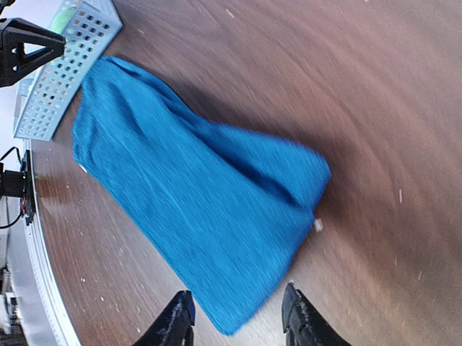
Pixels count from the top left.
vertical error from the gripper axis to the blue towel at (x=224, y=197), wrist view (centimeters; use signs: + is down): -0.5
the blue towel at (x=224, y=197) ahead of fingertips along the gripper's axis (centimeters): 8.0
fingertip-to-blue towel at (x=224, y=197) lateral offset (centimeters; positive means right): -0.9
